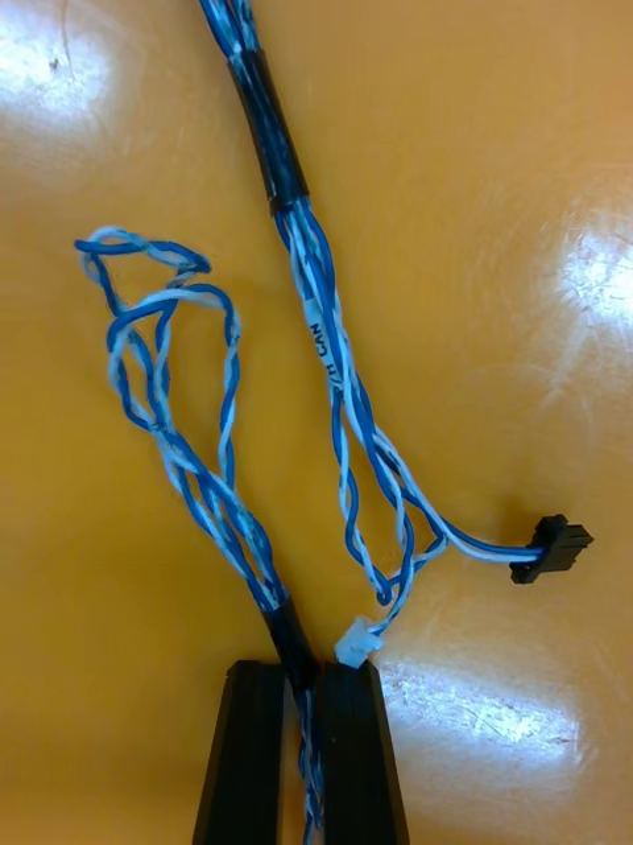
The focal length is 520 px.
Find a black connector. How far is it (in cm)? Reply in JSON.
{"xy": [555, 544], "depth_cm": 8.6}
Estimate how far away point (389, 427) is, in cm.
8.5
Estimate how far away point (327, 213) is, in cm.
7.6
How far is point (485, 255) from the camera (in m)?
0.08
